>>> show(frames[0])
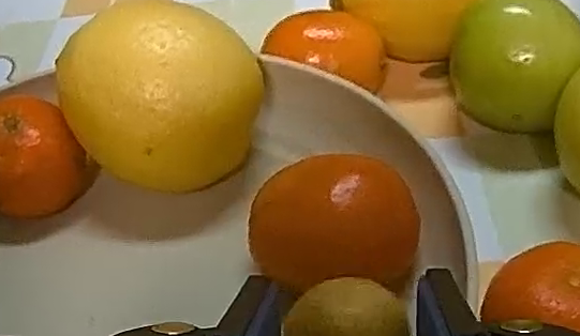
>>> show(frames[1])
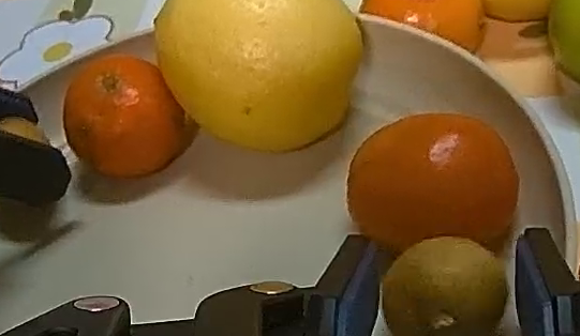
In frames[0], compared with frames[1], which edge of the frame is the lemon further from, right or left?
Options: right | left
right
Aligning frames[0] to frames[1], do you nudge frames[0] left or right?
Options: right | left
right
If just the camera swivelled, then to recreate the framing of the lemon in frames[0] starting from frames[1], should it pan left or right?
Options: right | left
right
